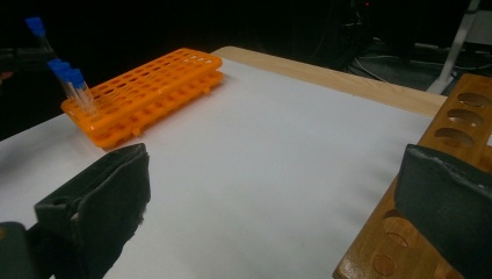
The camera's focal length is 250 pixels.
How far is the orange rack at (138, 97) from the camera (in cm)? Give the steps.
True span ≈ 23.6 cm
Edges: (80, 128), (220, 61)
Span in pixels = √((220 − 80)² + (128 − 61)²) = 155 px
Depth = focal length × true span / span in pixels = 250 × 23.6 / 155 = 38.1 cm
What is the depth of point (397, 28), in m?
1.526
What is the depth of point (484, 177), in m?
0.064
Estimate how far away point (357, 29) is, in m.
1.694
